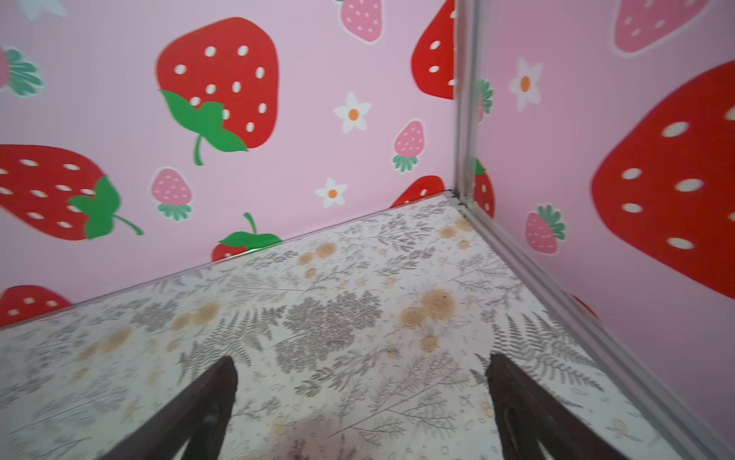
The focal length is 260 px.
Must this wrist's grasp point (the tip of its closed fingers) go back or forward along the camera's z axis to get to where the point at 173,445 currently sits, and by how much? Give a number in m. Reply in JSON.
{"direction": "back", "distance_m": 0.030}

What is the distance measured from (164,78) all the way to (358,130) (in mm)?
300

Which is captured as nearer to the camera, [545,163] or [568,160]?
[568,160]

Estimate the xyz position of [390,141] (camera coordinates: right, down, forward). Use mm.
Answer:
(53, -147, 496)

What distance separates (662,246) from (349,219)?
0.447 m

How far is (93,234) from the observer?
1.535 feet

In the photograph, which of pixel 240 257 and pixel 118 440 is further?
pixel 240 257

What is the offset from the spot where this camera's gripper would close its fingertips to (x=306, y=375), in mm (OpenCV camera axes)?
(-68, 123, 221)

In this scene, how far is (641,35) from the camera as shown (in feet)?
0.707

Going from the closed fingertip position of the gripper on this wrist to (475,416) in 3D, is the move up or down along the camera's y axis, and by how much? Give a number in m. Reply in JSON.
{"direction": "down", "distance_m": 0.128}

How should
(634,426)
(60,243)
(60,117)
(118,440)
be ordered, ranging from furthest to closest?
(60,243) > (60,117) > (118,440) > (634,426)

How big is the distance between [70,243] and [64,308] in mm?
150

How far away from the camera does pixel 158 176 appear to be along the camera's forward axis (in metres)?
0.442

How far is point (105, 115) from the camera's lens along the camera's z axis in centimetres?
38.4

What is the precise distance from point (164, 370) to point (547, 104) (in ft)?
1.985

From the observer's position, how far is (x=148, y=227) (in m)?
0.483

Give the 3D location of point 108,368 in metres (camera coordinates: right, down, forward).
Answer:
(-0.373, 0.199, 0.376)

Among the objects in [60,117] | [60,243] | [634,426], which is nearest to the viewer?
[634,426]

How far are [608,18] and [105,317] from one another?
79.3 centimetres

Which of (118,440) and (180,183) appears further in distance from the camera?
(180,183)

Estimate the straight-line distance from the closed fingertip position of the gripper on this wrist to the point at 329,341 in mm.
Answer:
270

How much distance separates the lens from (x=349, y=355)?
1.061ft

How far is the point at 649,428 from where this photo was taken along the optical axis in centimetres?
22.4

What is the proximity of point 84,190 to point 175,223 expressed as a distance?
0.445 ft

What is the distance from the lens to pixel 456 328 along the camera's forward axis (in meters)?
0.323

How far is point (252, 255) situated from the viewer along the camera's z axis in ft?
1.679

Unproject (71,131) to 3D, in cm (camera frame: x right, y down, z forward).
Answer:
(-43.8, -12.9, 38.5)
